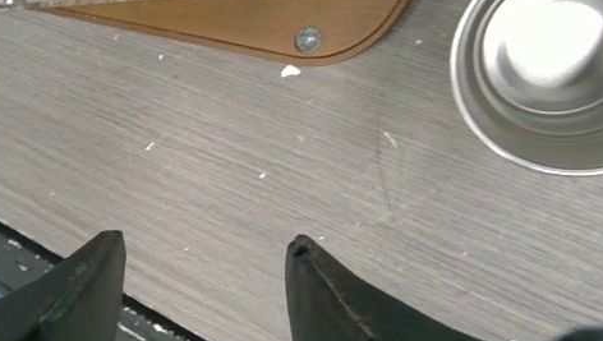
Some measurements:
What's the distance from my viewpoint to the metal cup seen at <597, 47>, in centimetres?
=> 26.2
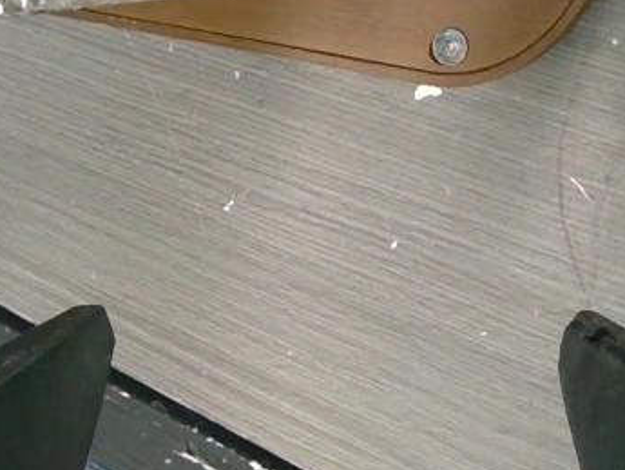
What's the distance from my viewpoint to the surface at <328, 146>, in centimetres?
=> 31.7
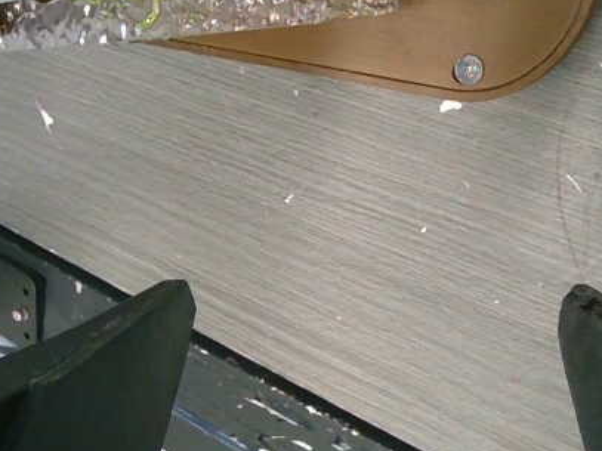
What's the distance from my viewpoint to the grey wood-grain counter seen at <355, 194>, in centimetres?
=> 32.9
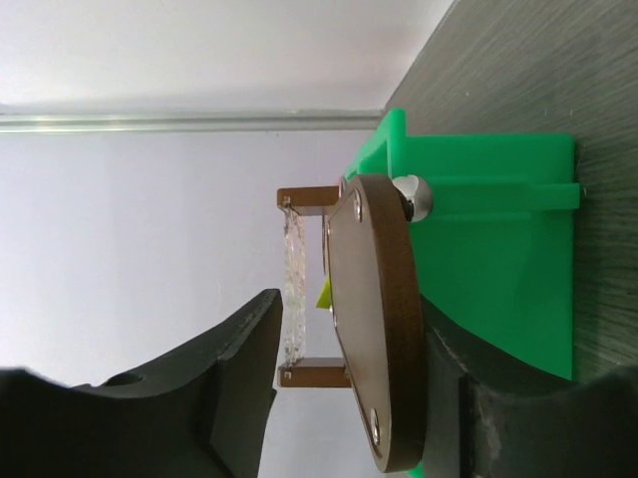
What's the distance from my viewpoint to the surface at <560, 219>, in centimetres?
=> 16.6
